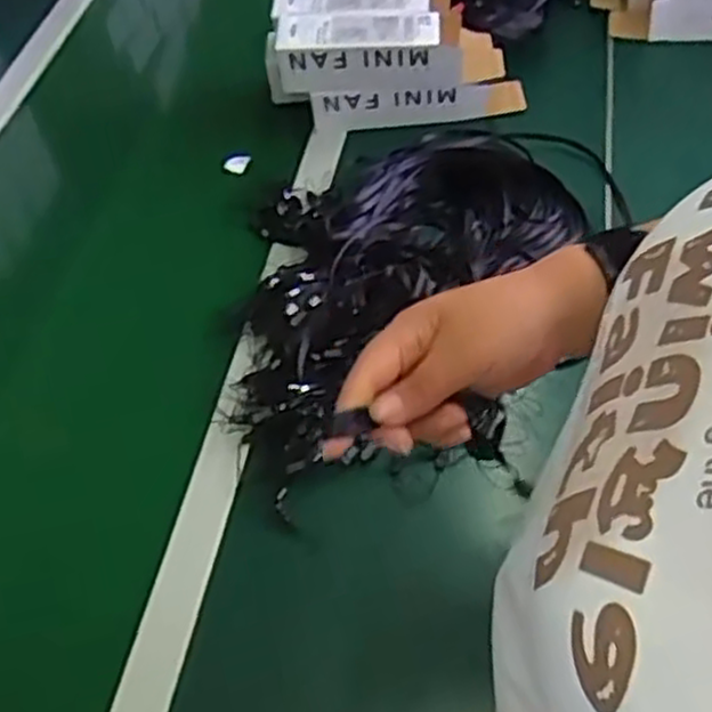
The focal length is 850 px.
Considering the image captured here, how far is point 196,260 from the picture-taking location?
1060 mm

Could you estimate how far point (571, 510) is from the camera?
0.266 meters

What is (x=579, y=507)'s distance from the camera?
0.263 m

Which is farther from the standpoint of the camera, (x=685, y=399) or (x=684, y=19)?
(x=684, y=19)

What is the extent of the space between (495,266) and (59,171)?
833 millimetres

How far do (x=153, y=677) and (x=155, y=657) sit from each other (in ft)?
0.046

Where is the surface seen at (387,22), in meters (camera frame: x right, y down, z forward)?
(0.034, -0.362, 0.912)

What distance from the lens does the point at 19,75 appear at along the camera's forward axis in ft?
3.778

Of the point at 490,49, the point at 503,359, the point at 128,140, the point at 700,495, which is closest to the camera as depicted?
the point at 700,495

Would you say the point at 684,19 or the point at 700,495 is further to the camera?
the point at 684,19

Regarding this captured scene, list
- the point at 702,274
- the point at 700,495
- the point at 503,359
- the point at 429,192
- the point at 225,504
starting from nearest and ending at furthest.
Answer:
the point at 700,495
the point at 702,274
the point at 503,359
the point at 225,504
the point at 429,192

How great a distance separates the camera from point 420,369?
41.9cm

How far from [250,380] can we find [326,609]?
215mm

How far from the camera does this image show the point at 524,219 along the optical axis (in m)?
0.853

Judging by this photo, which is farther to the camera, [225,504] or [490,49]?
[490,49]

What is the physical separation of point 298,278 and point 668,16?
0.599 metres

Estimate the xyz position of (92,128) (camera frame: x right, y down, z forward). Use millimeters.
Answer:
(-433, -375, 1399)

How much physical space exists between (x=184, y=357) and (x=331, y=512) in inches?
18.93

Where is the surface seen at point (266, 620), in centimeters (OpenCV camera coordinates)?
(-7.1, 20.9, 67.4)

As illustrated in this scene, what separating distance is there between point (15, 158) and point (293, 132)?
1.410 ft

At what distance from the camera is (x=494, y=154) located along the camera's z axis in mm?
918

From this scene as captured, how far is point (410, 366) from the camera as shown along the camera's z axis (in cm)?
42.4

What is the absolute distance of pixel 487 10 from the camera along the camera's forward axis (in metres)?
1.032
